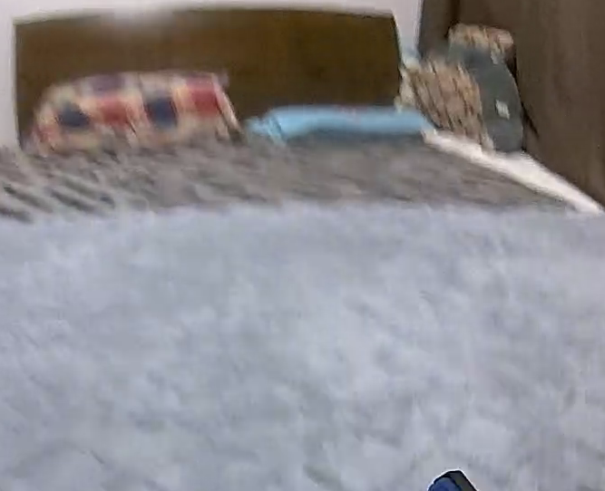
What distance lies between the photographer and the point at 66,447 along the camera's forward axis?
0.329 metres

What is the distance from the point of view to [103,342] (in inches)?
18.54

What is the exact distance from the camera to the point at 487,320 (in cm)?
55.1

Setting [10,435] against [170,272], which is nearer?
[10,435]

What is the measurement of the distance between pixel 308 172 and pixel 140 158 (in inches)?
19.79

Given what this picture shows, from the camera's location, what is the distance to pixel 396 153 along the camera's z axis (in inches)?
64.51

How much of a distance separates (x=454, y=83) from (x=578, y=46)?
58.9cm

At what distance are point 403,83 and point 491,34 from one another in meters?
0.432

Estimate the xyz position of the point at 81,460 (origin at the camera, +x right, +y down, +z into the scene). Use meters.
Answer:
(-0.141, 0.138, 0.321)

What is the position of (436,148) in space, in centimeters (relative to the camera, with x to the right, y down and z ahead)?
(44.8, -32.7, 180.4)

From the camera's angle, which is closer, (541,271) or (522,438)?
(522,438)

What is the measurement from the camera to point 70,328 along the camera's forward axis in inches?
19.36

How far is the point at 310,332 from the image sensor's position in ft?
1.688

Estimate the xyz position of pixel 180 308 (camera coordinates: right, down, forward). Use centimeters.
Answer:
(-12.4, 6.3, 55.5)

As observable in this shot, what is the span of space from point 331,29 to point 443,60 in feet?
1.435

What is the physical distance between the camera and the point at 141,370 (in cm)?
43.4

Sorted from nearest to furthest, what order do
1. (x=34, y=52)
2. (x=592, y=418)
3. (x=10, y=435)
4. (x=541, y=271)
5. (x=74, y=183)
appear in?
(x=10, y=435)
(x=592, y=418)
(x=541, y=271)
(x=74, y=183)
(x=34, y=52)

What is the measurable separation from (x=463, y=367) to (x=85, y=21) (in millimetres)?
1892

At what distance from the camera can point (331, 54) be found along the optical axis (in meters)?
2.071

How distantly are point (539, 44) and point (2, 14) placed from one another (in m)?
1.865

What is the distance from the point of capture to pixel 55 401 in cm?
37.6

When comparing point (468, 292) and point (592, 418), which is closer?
point (592, 418)

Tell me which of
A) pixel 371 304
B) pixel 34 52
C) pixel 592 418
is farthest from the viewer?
pixel 34 52
